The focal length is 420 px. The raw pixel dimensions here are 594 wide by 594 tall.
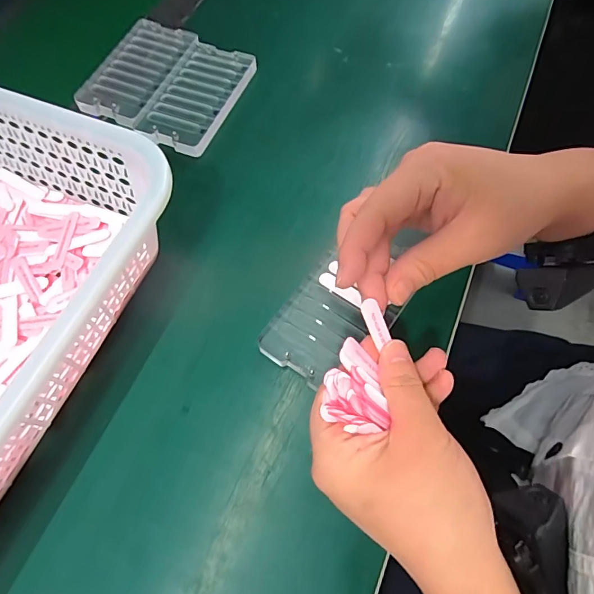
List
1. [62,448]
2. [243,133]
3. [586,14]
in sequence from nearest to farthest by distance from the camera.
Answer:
[62,448], [243,133], [586,14]

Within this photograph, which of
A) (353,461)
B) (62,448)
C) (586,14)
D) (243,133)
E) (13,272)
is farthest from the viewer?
(586,14)

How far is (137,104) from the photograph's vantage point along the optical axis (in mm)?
375

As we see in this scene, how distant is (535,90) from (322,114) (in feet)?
1.390

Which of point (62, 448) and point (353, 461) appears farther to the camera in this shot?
point (62, 448)

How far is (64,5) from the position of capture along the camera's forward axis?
103.6 centimetres

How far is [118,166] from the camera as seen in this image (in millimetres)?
282

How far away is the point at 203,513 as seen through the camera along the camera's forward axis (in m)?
0.243

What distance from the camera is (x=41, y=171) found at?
1.063ft

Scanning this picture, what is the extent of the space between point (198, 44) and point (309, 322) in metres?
0.307

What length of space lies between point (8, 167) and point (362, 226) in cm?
30.2

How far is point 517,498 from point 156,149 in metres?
0.292

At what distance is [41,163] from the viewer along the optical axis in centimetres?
31.5

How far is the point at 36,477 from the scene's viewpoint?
0.259m

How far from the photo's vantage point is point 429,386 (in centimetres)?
23.3

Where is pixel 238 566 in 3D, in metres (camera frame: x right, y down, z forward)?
(-0.033, 0.150, 0.228)

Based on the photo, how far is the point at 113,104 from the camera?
1.218 ft

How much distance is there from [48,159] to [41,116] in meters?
0.037

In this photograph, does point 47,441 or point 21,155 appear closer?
point 47,441

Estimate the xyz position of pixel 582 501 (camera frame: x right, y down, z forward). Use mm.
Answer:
(147, 106, 216)

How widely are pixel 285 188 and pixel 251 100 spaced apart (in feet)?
0.322

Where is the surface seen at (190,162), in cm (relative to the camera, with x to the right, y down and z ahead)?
(-9.1, -11.5, 35.9)

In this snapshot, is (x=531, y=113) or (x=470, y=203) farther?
(x=531, y=113)
